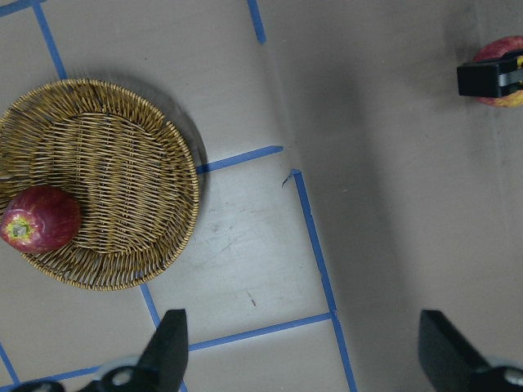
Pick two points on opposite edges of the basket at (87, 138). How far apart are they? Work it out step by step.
Actual span ~ 25.0 cm
Edge pixels: (99, 81), (99, 289)
Span in pixels = 289 - 81 = 208 px
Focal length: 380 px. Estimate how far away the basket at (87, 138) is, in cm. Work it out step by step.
Distance = focal length * actual span / span in pixels = 380 * 25.0 / 208 = 45.7 cm
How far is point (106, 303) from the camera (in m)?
0.505
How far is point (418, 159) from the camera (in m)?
0.458
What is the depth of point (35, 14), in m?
0.429
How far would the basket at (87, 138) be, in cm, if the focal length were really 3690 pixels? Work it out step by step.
Distance = focal length * actual span / span in pixels = 3690 * 25.0 / 208 = 443.5 cm
